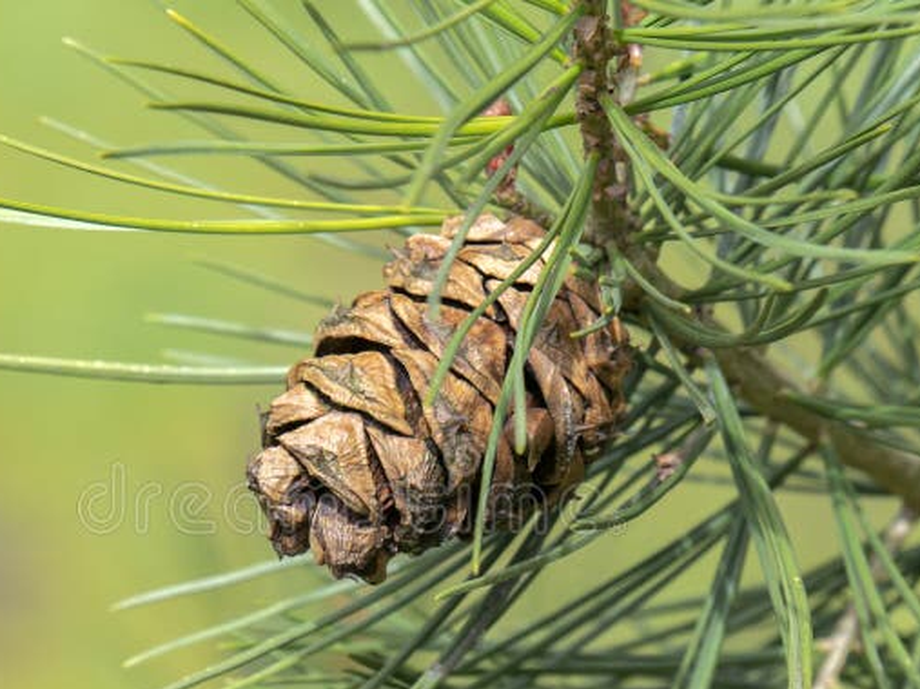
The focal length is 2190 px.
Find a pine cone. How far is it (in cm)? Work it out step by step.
Position in the image: (414, 452)
Edges: (273, 524), (596, 296)
Size in the image = sqrt((596 - 273)**2 + (524 - 296)**2) = 395 px
Physical size ~ 6.0 cm
Distance from the camera = focal length * physical size / size in the image = 2190 * 6.0 / 395 = 33.3 cm
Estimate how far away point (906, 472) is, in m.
0.407
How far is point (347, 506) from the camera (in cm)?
32.7
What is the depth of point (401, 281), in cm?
33.9
